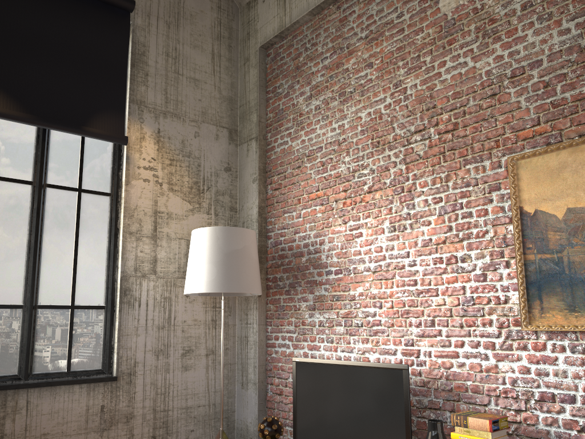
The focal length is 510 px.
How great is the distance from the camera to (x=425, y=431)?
3.50 m

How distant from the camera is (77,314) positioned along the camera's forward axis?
4385 mm

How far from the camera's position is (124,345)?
4499mm

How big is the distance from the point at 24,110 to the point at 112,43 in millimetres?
1095

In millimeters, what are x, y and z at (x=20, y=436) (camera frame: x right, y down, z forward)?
(-2093, 1549, 3902)

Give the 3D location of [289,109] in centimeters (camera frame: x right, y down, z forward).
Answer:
(-3, -127, 510)

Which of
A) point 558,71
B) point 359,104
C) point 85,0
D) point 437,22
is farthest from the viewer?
point 85,0

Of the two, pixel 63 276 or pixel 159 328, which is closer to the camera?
pixel 63 276

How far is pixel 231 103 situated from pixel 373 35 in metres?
1.92

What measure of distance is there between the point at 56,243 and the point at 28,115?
1.07 m

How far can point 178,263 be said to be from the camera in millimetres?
4935

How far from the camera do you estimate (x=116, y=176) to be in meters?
4.74

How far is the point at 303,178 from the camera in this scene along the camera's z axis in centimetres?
482

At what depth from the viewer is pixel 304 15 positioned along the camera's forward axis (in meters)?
4.89

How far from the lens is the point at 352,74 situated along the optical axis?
444 cm

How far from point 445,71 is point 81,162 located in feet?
10.5

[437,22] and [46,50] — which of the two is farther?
[46,50]

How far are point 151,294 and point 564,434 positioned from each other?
3454 millimetres

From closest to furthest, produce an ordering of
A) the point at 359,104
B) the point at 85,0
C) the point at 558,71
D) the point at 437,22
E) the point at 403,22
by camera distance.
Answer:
1. the point at 558,71
2. the point at 437,22
3. the point at 403,22
4. the point at 359,104
5. the point at 85,0

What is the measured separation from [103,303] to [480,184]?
3305 mm

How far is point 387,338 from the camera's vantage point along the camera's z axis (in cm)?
384

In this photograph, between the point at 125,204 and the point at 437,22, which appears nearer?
the point at 437,22

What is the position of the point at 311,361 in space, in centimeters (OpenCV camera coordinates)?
(15, 98, 396)
